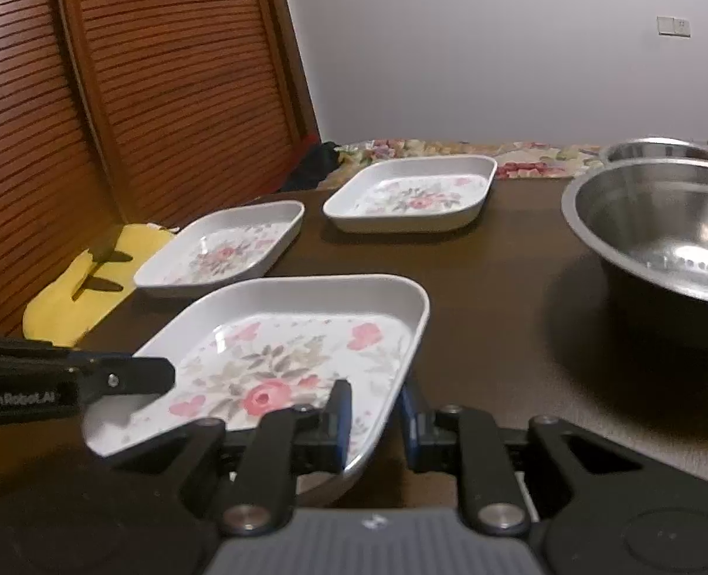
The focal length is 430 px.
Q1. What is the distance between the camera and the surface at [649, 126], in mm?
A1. Close to 1650 mm.

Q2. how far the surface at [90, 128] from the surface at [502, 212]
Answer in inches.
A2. My estimate is 32.9 in.

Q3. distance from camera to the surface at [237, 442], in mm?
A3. The surface at [237, 442] sits about 88 mm away.

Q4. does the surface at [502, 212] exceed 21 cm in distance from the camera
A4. yes

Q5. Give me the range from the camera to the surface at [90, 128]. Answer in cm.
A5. About 74.4 cm from the camera.

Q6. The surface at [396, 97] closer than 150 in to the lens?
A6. yes

